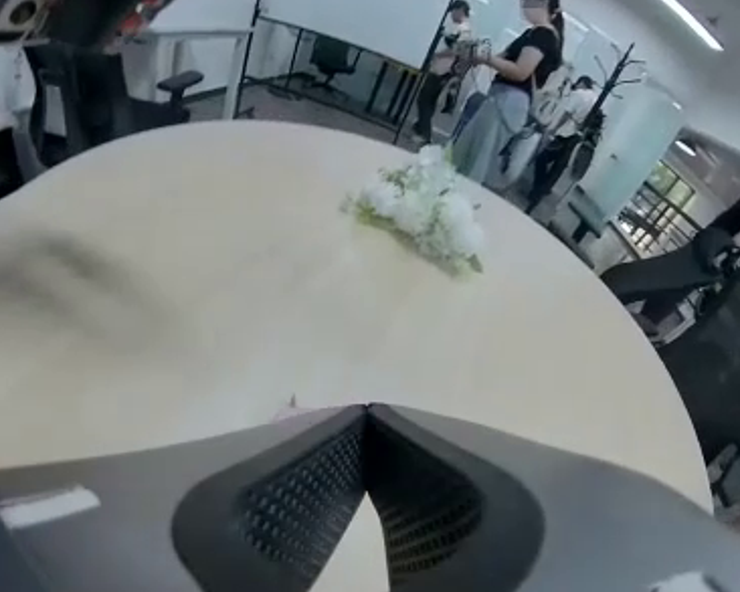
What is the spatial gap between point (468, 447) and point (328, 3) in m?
2.32

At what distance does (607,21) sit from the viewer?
96.01 inches

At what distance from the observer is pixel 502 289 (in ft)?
1.32

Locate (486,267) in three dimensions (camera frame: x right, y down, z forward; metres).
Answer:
(0.169, -0.039, 0.427)

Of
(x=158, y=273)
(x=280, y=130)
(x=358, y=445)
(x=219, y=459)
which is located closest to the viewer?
(x=219, y=459)

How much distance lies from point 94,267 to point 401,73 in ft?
13.39

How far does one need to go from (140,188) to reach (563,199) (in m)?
4.60

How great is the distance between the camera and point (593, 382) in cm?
34.0

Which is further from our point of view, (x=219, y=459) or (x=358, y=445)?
(x=358, y=445)

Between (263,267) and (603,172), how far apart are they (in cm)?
584.5

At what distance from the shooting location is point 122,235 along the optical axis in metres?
0.24

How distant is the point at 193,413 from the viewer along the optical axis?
0.593ft

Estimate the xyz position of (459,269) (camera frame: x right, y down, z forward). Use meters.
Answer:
(0.120, -0.034, 0.397)

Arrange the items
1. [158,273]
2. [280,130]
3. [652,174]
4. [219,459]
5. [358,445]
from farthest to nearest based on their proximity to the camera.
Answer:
[652,174], [280,130], [158,273], [358,445], [219,459]

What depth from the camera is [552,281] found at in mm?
480

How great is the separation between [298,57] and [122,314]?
4162 mm

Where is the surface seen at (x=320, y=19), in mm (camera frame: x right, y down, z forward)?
(-328, -1769, 1486)

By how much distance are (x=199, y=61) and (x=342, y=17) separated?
53.93 inches

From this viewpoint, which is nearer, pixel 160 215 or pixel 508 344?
pixel 160 215

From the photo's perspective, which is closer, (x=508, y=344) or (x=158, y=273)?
(x=158, y=273)

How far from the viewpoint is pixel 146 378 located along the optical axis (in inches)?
7.10

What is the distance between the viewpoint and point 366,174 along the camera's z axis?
496mm

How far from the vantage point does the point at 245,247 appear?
0.29 meters
